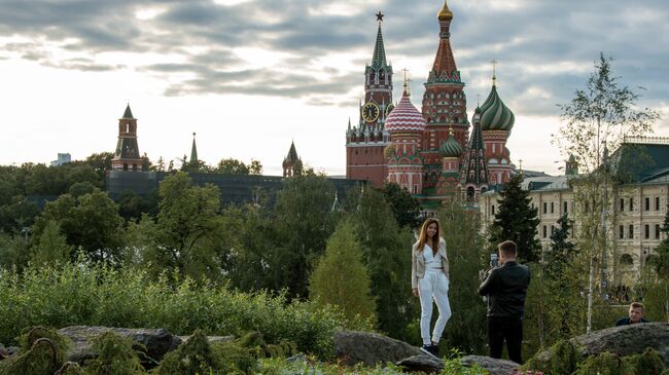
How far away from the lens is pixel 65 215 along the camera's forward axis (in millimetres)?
57406

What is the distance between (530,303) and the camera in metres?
44.7

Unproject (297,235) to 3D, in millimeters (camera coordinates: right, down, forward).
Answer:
(-1632, 2161, 50406)

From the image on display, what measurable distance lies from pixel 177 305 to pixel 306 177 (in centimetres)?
3241

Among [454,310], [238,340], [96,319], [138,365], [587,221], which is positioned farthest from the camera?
[454,310]

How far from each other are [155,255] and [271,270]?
5318mm

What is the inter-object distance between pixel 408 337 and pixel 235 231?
490 inches

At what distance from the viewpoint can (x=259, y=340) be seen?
521 inches

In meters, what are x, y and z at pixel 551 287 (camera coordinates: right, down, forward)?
(8.48, 3.91, 44.19)

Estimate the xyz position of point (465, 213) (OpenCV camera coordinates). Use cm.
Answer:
(706, 139, 6075)

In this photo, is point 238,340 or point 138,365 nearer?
point 138,365

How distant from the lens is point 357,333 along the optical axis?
14.8 meters

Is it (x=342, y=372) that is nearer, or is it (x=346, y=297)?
(x=342, y=372)

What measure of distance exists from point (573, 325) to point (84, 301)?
2135 centimetres

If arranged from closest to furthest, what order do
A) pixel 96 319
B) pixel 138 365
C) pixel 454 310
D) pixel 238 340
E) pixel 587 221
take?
1. pixel 138 365
2. pixel 238 340
3. pixel 96 319
4. pixel 587 221
5. pixel 454 310

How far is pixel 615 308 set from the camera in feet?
141

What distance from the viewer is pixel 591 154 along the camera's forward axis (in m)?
37.2

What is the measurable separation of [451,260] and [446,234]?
378cm

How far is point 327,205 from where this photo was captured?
52656 millimetres

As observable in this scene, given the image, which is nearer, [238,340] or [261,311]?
[238,340]

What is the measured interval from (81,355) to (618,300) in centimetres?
4363

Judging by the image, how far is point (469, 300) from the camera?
46.6 metres

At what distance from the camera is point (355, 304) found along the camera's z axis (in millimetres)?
41125
